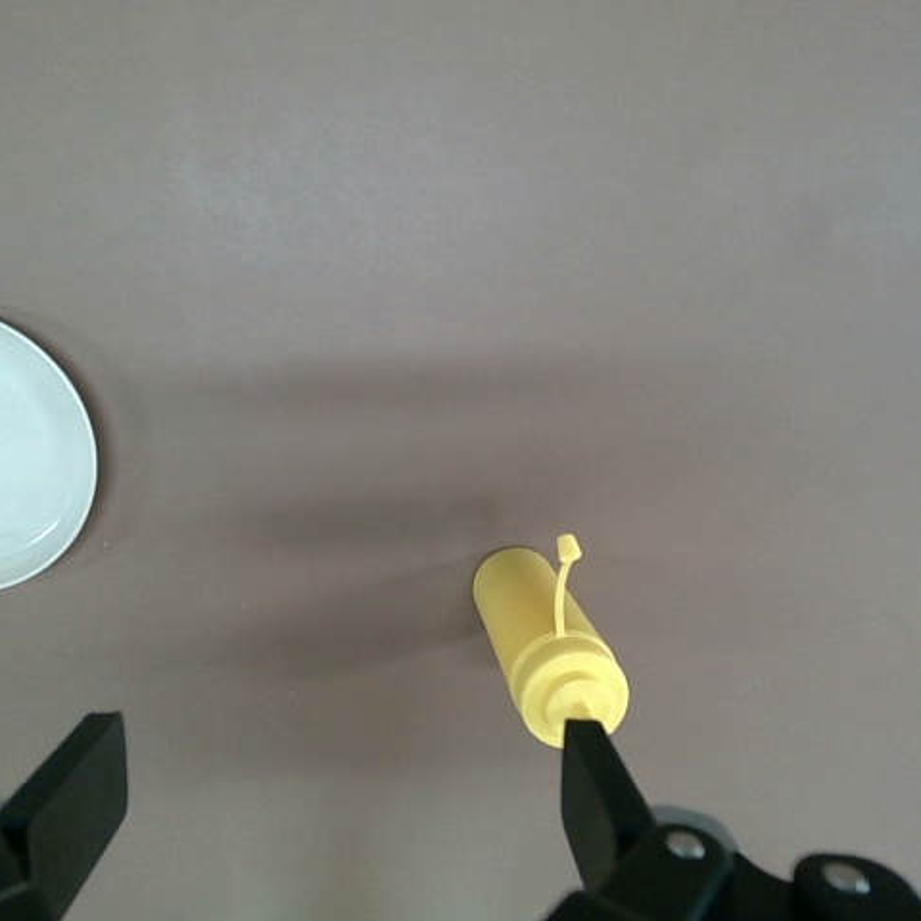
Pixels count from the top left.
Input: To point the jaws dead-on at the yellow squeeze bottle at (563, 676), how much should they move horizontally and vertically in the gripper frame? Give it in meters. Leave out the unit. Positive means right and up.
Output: [0.102, -0.084]
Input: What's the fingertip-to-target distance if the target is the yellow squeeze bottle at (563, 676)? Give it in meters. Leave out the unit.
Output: 0.267
